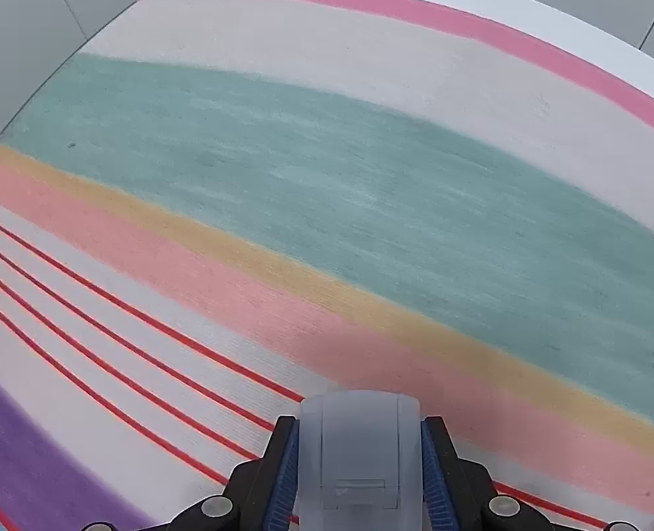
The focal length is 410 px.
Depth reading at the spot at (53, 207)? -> The spot at (53, 207) has a depth from the camera of 18.0 cm.
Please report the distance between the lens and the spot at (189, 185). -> The spot at (189, 185) lies at roughly 17.2 cm from the camera.
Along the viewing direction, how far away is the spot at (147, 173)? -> The spot at (147, 173) lies at roughly 17.9 cm from the camera.
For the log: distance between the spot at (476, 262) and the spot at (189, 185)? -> The distance from the spot at (476, 262) to the spot at (189, 185) is 12.4 cm.
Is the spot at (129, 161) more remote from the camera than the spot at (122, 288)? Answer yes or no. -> yes
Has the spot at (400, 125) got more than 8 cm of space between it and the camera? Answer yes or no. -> yes
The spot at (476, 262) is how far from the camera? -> Measured from the camera, the spot at (476, 262) is 14.5 cm away.
